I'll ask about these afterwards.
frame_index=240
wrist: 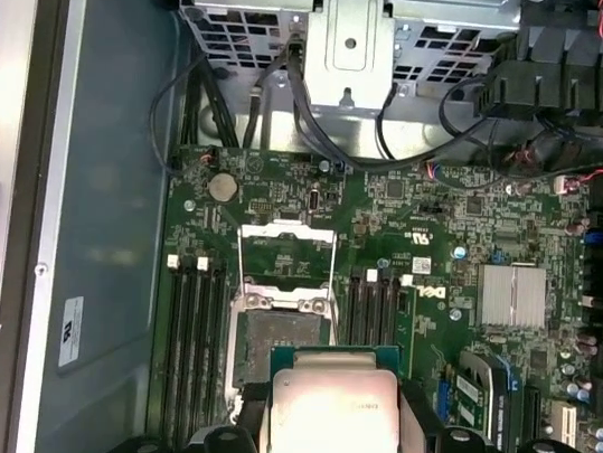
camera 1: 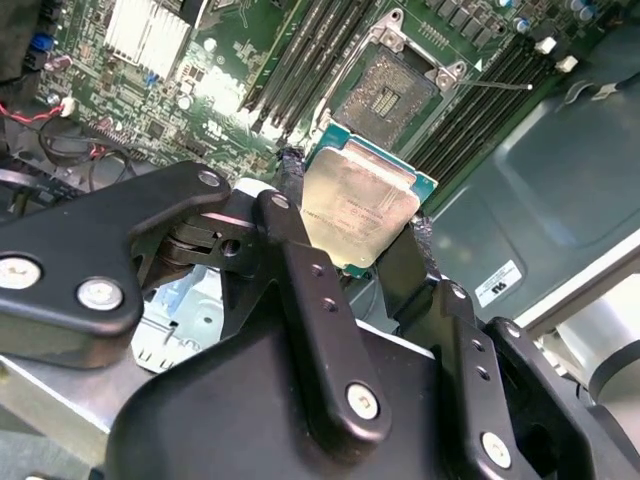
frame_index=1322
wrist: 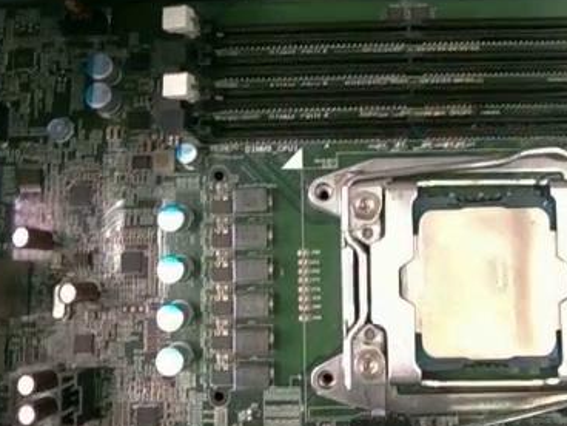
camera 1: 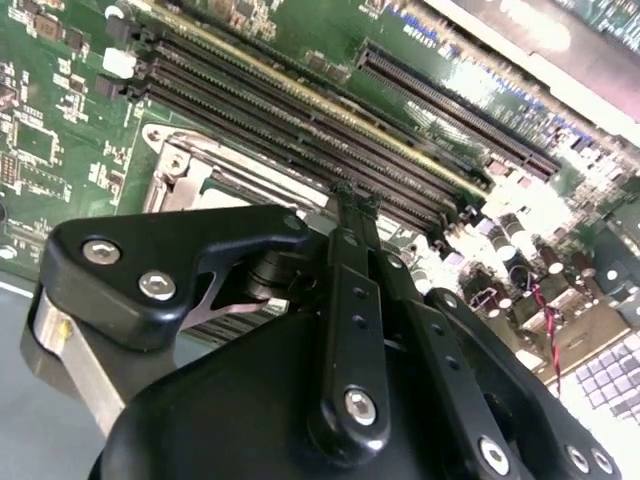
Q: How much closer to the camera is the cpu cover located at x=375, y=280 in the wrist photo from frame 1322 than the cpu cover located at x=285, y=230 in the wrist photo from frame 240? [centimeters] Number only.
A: 13.7
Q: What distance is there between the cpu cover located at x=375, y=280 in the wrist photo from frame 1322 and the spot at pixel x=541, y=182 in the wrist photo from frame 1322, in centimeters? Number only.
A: 5.8
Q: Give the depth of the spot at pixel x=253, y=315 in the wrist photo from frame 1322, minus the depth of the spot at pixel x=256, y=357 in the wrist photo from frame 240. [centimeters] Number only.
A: -13.1
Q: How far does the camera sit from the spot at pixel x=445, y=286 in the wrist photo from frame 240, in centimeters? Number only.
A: 31.4
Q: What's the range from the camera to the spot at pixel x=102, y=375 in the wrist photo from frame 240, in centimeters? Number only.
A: 24.2
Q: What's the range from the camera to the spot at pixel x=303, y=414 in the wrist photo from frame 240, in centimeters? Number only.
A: 14.6
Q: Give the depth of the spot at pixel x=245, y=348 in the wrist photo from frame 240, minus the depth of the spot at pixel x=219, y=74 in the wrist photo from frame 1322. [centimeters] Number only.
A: 12.3
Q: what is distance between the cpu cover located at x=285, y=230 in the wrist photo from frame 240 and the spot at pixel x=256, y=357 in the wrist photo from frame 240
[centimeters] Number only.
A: 9.0
